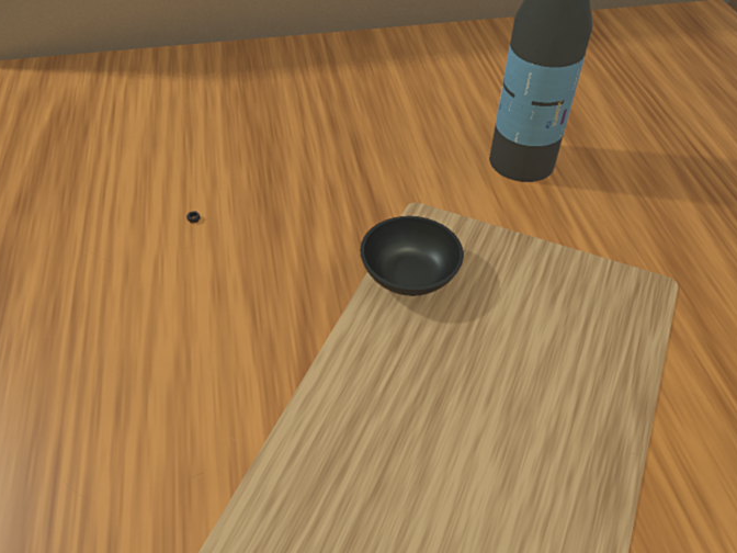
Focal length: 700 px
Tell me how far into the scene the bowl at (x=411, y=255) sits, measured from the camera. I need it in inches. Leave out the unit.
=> 22.1
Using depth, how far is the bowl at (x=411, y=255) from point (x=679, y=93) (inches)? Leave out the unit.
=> 14.8
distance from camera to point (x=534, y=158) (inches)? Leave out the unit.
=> 24.1
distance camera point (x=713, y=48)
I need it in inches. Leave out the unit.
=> 31.3
